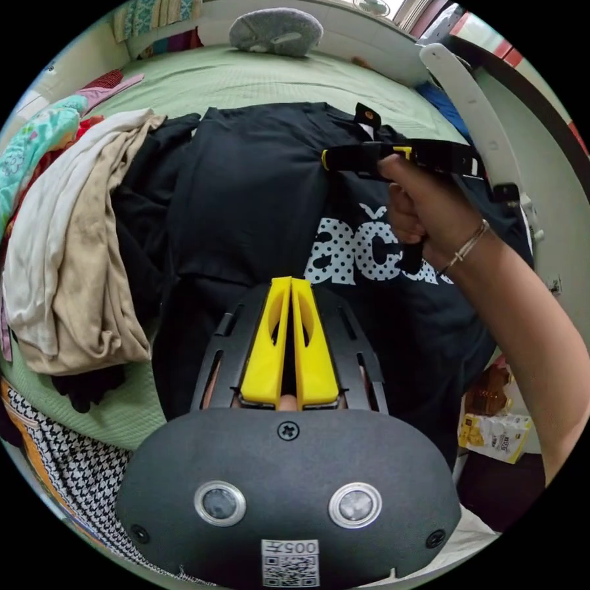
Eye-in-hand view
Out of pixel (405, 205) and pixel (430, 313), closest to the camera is pixel (405, 205).
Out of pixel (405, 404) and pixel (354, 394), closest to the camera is pixel (354, 394).
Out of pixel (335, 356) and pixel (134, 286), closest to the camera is pixel (335, 356).
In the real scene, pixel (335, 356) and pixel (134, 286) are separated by 0.17 meters, point to point.
